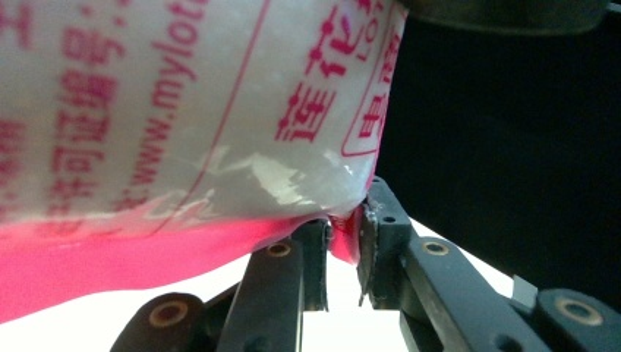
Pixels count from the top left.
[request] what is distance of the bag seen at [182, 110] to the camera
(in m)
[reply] 0.050 m.
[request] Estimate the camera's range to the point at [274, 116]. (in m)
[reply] 0.058 m.
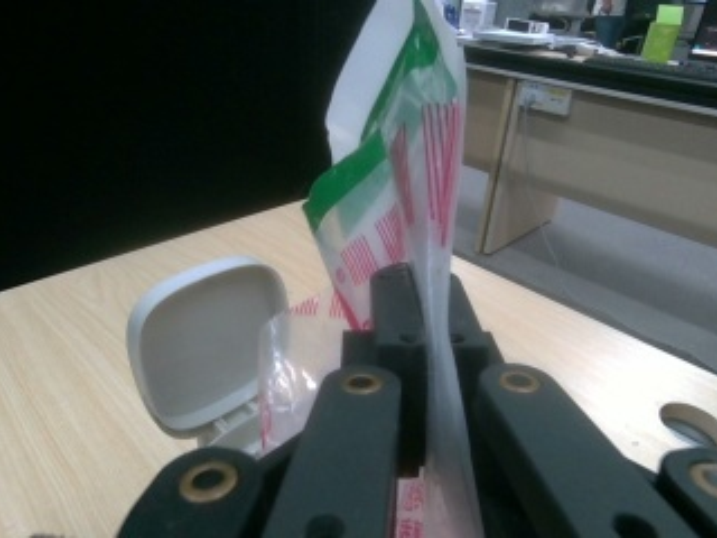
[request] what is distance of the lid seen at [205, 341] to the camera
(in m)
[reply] 0.220 m.
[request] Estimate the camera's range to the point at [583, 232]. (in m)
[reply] 2.196 m.
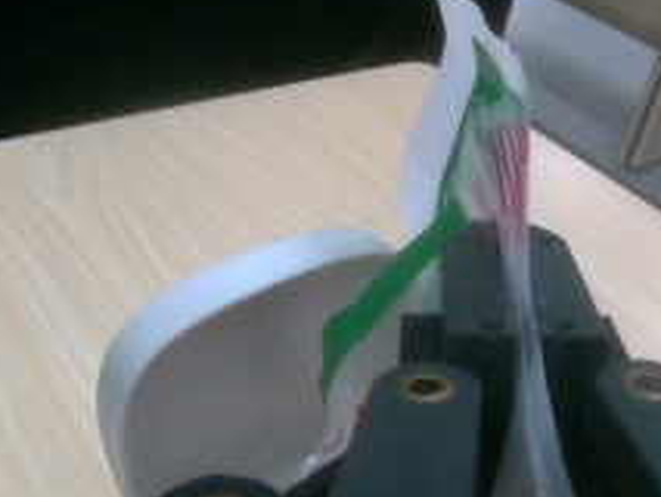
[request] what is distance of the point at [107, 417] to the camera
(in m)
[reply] 0.135 m.
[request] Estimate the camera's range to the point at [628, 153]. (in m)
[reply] 1.705 m.
